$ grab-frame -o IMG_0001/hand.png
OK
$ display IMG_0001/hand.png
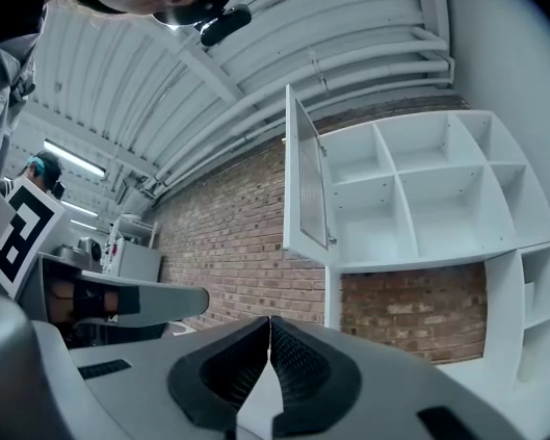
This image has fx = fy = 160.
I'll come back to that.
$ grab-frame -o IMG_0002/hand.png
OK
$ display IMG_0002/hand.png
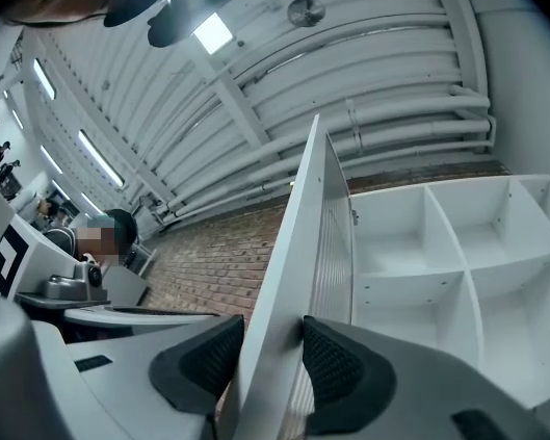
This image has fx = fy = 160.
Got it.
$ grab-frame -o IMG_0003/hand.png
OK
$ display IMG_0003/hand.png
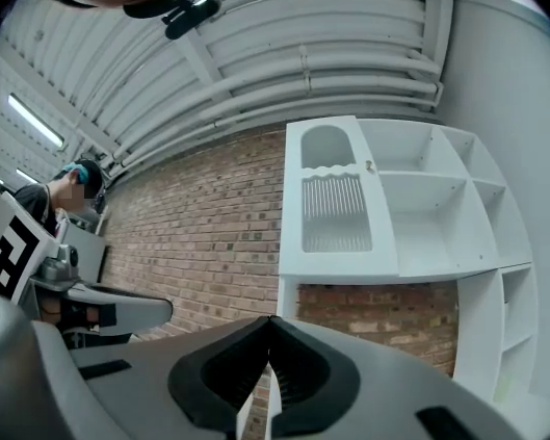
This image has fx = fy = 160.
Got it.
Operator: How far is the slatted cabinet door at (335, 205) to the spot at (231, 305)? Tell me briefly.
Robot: Straight line: 0.66 meters.
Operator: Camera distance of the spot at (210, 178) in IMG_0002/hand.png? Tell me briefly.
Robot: The spot at (210, 178) in IMG_0002/hand.png sits about 1.48 meters away.
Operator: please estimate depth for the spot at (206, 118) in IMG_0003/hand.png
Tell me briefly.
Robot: The camera is 1.20 meters from the spot at (206, 118) in IMG_0003/hand.png.
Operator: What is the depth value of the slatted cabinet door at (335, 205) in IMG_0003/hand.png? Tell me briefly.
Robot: About 0.46 meters from the camera.
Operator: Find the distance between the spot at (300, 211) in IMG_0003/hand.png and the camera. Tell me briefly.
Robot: It's about 0.45 meters away.
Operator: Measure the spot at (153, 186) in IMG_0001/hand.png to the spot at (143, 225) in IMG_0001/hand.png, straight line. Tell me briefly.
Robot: My estimate is 0.67 meters.
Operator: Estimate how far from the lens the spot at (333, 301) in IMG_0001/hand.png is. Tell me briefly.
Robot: I'd say 0.51 meters.
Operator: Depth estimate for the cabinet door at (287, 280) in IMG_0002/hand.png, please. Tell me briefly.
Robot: 0.10 meters or so.
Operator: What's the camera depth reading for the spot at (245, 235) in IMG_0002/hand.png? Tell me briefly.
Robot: It's 1.27 meters away.
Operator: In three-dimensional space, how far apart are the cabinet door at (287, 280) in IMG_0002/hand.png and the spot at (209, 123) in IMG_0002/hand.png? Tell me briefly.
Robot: Best guess: 1.89 meters.
